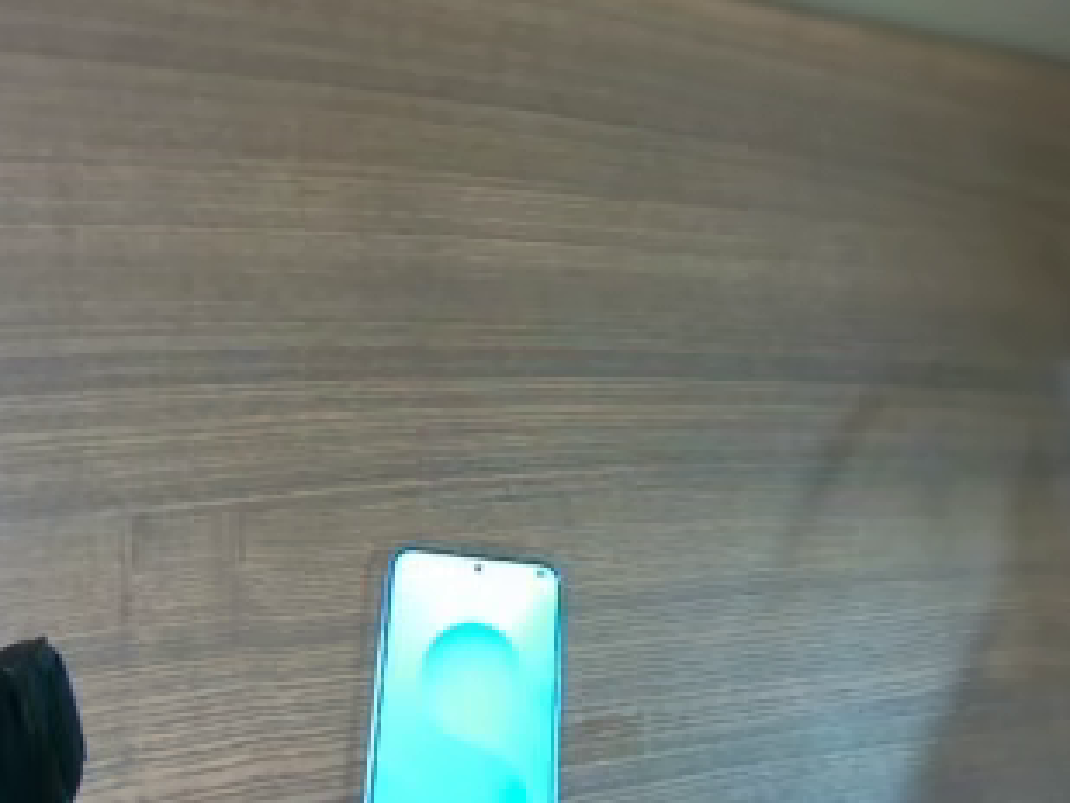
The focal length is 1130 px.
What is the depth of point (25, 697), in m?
0.086
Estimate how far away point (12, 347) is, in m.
0.393
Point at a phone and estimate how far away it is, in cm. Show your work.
Position in the image: (465, 749)
Edges: (372, 736), (555, 744)
Size in pixels = √((555 − 372)² + (744 − 736)²) = 183 px
Actual size ≈ 6.8 cm
Depth = focal length × actual size / size in pixels = 1130 × 6.8 / 183 = 42.0 cm
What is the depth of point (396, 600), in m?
0.415
